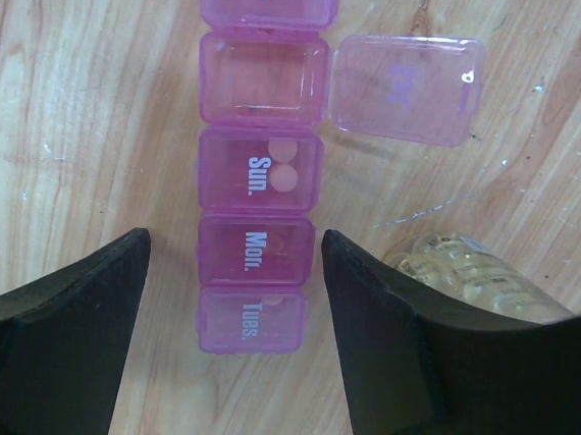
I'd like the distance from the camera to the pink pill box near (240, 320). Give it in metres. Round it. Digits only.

0.14

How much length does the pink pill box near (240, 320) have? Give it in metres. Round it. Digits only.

0.04

